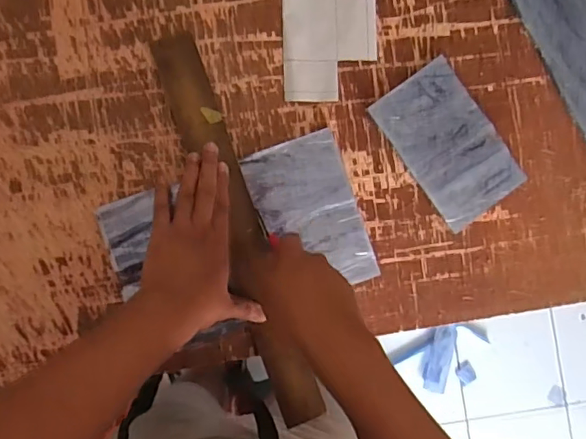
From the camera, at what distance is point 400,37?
569mm

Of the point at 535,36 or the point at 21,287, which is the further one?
the point at 535,36

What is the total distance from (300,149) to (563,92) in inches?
12.43

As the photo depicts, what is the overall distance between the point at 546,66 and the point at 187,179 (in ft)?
1.416

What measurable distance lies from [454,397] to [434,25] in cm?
121.1

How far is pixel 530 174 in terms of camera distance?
59.6 cm

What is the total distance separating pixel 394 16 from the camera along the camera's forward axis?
0.567 metres

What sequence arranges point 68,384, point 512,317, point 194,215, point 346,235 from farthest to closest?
point 512,317 > point 346,235 > point 194,215 > point 68,384

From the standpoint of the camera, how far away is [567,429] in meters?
1.577

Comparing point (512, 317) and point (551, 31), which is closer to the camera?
point (551, 31)

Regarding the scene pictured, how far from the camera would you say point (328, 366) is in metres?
0.407

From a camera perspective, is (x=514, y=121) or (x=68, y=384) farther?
(x=514, y=121)

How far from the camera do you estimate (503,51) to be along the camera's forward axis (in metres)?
0.589

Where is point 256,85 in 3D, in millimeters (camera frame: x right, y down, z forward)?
(-41, -148, 548)

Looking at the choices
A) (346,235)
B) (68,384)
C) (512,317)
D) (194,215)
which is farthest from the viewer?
(512,317)

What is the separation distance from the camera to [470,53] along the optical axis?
1.907 ft

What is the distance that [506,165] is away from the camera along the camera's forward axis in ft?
1.912

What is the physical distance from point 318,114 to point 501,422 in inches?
52.68

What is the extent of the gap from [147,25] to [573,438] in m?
1.659

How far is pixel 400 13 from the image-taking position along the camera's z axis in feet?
1.866

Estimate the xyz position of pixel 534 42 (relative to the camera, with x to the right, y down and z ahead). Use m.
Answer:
(0.280, -0.207, 0.590)

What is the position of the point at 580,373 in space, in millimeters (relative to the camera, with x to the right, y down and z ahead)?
(843, 447, 1583)

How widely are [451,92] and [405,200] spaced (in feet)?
0.431
